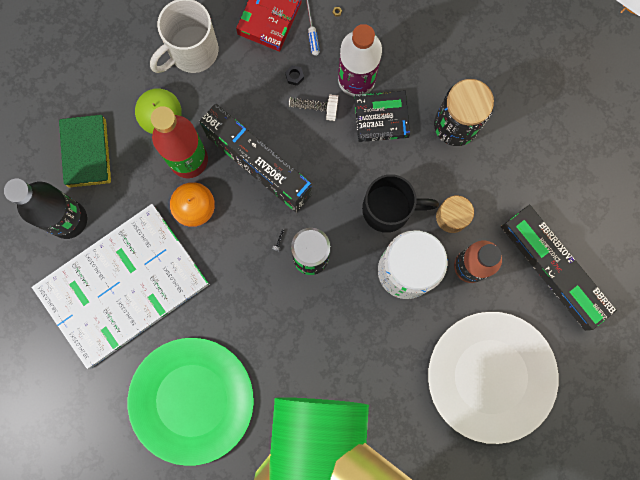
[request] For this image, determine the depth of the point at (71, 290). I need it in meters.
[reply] 1.28 m
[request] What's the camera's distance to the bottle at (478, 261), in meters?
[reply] 1.19 m
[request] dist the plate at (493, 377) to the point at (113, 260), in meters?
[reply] 0.59 m
